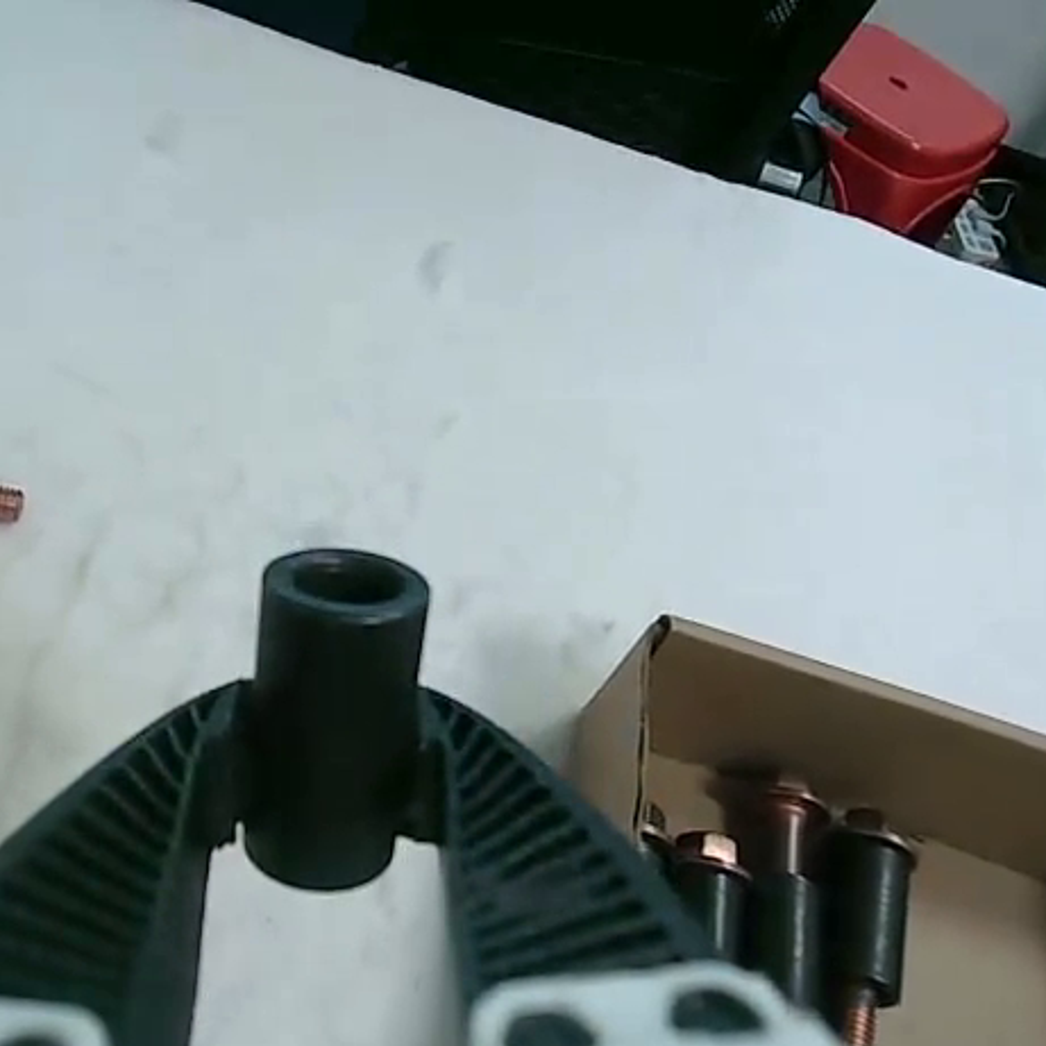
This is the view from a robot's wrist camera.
A gripper closing on the sleeve near [339, 715] needs an opening of about 2.1cm.
Judging from the image, the sleeve near [339, 715] is about 4.4cm long.
Measured from the camera, the sleeve near [339, 715] is 12.1cm away.
